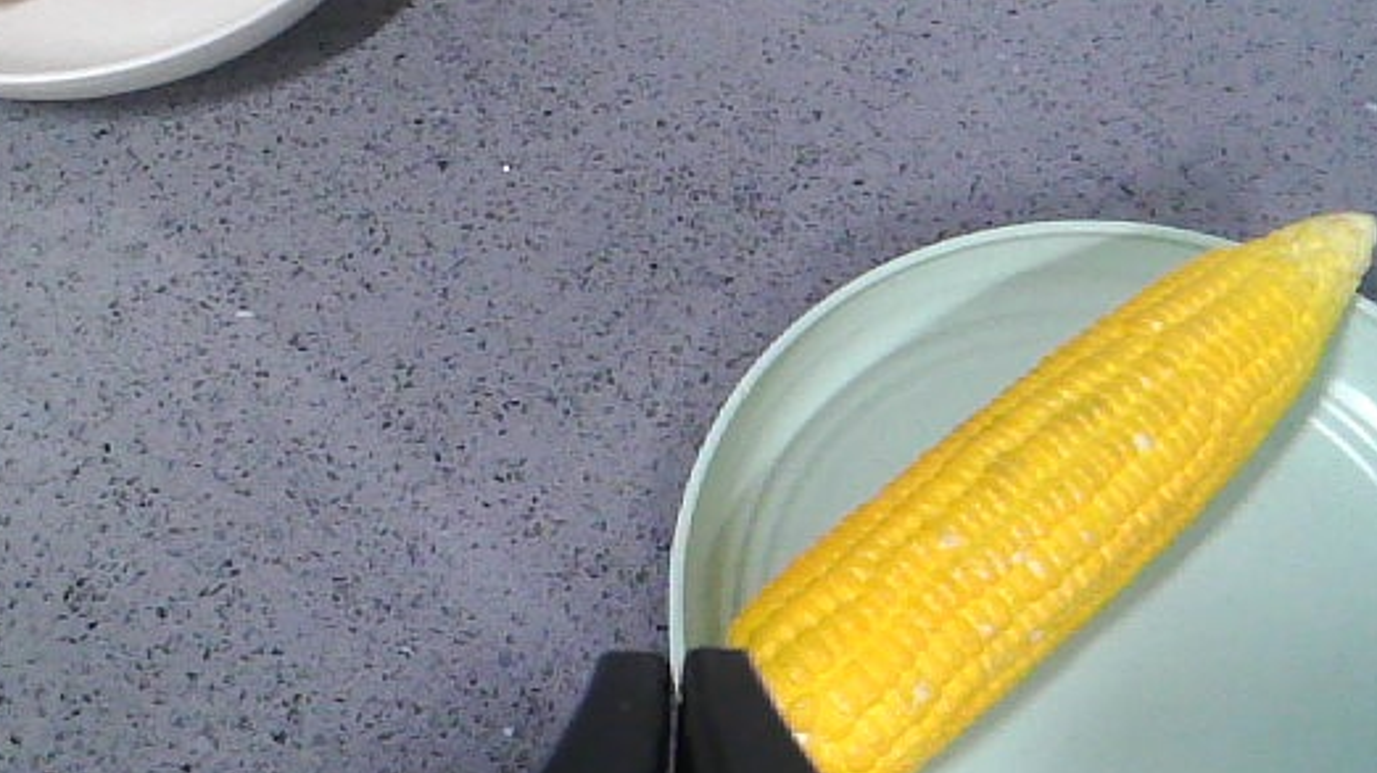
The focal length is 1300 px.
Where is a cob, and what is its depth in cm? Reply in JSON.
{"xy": [903, 626], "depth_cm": 24.9}
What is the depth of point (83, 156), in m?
0.37
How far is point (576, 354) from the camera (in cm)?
33.7
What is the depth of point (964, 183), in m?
0.36
